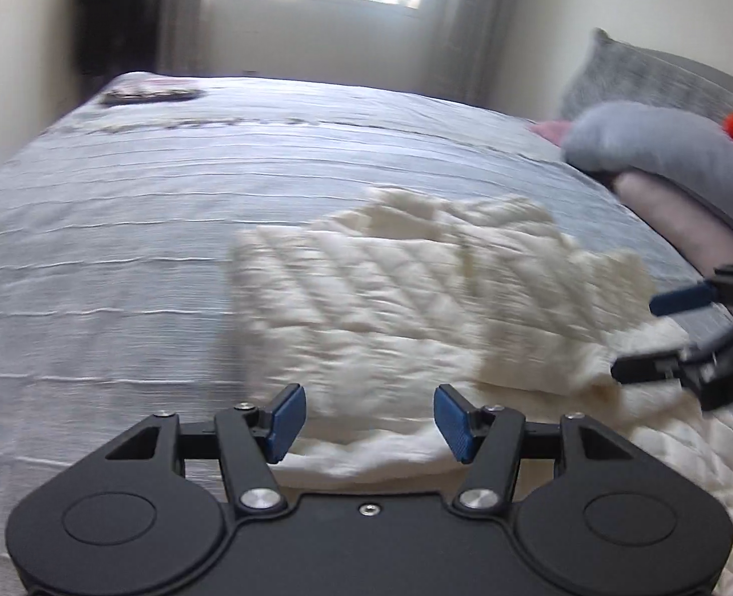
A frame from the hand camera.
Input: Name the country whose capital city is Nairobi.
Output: Kenya
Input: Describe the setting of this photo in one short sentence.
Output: It is a bedroom, with a bed covered by a grey-blue striped spread.
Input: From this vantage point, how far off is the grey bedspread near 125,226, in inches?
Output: From the lens, the grey bedspread near 125,226 is about 13.8 inches away.
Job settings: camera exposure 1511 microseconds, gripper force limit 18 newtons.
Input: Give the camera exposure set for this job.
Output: 1511 microseconds
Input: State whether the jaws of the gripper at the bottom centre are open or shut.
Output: Open
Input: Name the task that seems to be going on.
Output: Folding a quilted fabric item
